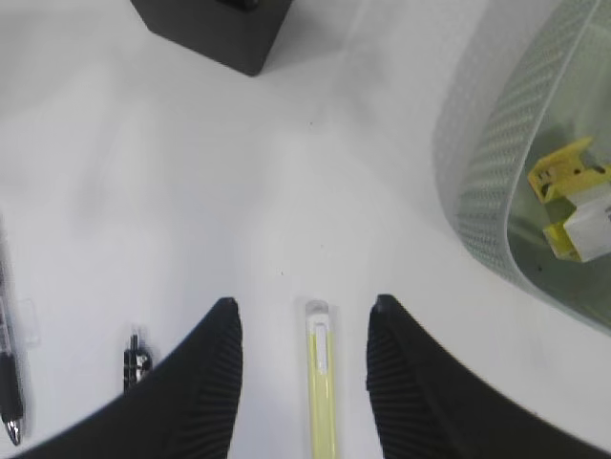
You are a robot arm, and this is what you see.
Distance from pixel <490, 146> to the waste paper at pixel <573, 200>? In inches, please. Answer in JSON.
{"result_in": 2.8}
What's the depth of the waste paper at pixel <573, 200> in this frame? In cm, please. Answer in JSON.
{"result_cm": 29.3}
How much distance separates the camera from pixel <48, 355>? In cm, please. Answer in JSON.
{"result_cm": 28.3}
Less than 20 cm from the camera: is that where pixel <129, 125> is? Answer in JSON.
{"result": false}
